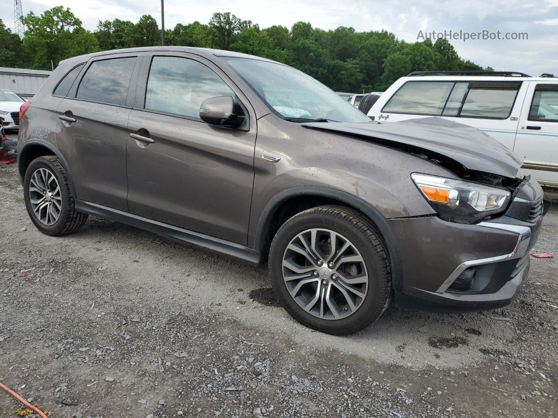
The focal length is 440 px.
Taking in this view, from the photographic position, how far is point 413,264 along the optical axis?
7.86 ft

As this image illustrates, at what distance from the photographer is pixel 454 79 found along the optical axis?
21.6 feet

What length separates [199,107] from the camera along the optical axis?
316 centimetres

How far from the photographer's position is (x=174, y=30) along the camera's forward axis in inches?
3017

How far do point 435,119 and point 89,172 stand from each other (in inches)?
117

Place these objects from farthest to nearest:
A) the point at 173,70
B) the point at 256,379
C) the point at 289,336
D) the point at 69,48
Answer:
the point at 69,48, the point at 173,70, the point at 289,336, the point at 256,379

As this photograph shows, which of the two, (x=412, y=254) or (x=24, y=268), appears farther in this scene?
(x=24, y=268)

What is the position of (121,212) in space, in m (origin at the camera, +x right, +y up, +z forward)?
(-1.31, -0.03, 3.66)

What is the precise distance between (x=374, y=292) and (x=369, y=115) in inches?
201

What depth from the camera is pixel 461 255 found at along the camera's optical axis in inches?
90.4

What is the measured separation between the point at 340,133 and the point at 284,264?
0.89 m

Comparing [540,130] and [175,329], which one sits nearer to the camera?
[175,329]

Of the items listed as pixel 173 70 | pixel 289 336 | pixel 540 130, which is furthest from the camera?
pixel 540 130

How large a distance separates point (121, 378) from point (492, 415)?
184cm

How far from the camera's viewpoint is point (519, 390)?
2.30 m

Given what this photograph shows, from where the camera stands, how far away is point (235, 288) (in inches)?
134

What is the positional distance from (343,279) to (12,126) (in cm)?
1361

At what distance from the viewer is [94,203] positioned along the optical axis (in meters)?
3.82

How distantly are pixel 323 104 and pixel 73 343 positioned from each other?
242cm

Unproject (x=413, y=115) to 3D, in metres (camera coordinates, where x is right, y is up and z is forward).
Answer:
(2.02, 1.40, 6.60)

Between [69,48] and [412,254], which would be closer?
[412,254]

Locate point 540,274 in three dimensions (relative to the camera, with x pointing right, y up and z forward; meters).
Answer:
(2.32, -0.58, 3.90)

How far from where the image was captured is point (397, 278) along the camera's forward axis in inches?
96.9
